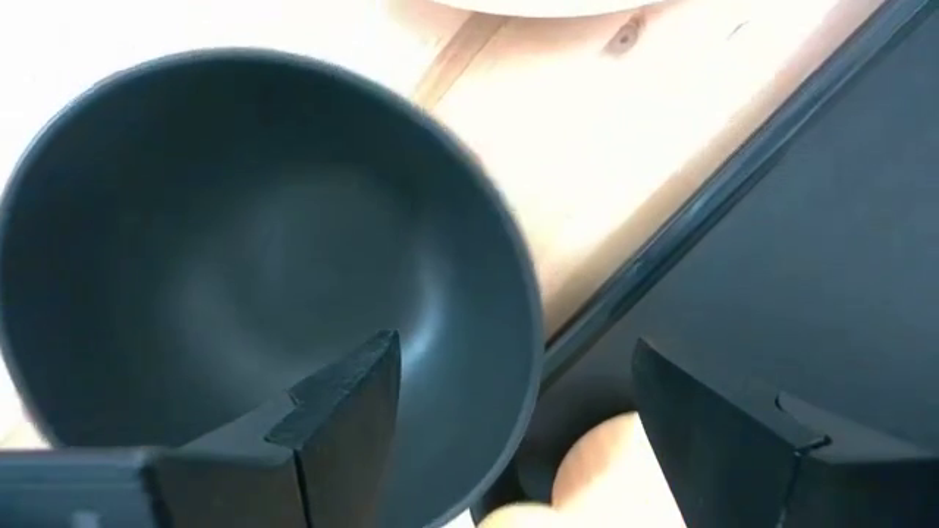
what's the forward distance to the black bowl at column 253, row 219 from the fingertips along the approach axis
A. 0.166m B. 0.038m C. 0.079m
C.
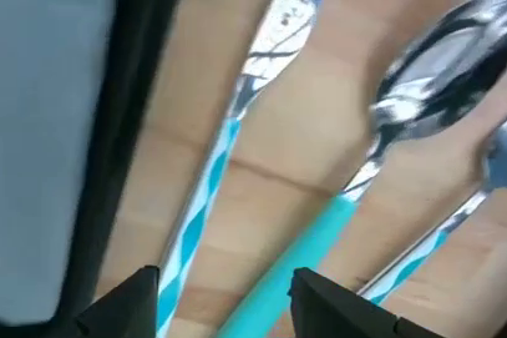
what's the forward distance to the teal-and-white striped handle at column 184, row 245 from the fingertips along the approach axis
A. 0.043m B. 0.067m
B.
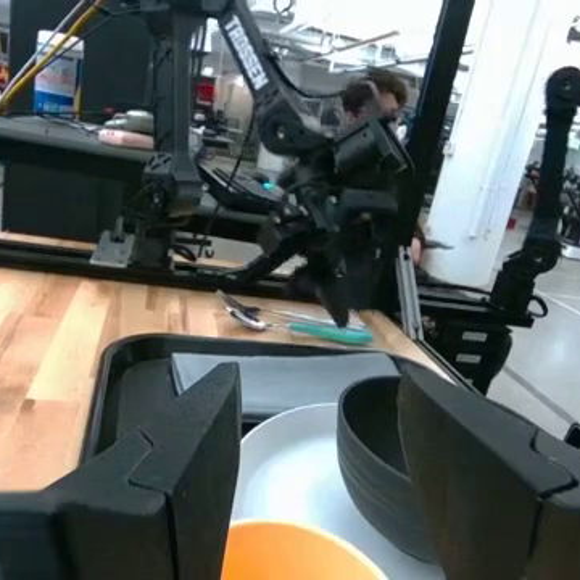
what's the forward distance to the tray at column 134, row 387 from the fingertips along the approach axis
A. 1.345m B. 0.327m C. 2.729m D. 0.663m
B.
